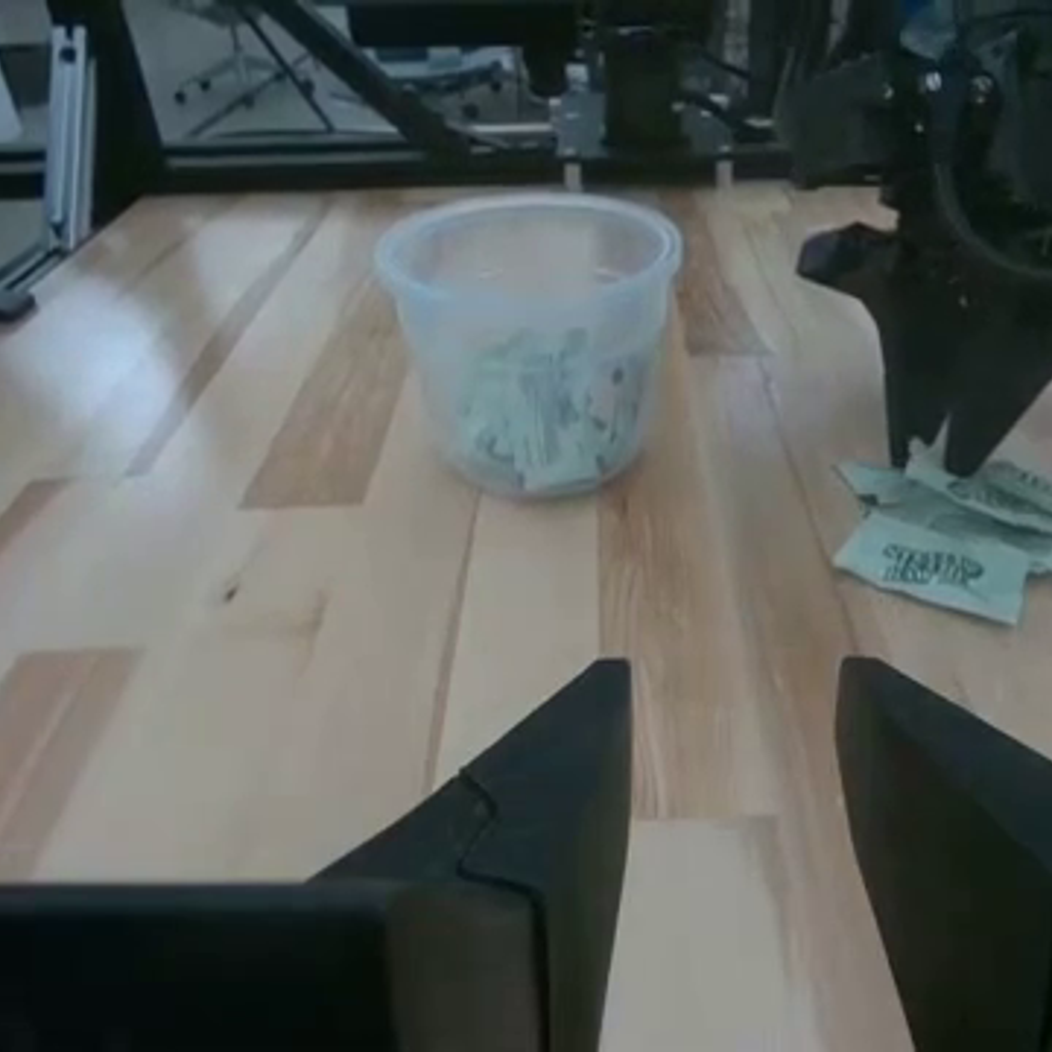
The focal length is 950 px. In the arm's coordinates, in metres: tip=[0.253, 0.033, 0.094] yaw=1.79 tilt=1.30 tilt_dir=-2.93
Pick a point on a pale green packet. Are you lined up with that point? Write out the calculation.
Pale green packet: pixel (965, 574)
Going straight down, the gripper lands: below the image
Error right in the image: about 0.096 m
Error up in the image: about 0.167 m
Image right, in the arm's axes = (cos(yaw), sin(yaw)) = (cos(1.79), sin(1.79)) = (-0.217, 0.976)
Image up, in the arm's axes = (-sin(yaw), cos(yaw)) = (-0.976, -0.217)
Move = error right * image right + error up * image up = 0.096 * (-0.217, 0.976) + 0.167 * (-0.976, -0.217) = (-0.184, 0.057) m
New position = tip + move = (0.253, 0.033) + (-0.184, 0.057) = (0.069, 0.090) m
Distance to move = sqrt((-0.184)^2 + 0.057^2) = 0.193 m
Lined up (within 0.02 m)? 0.193 >= 0.02, so no
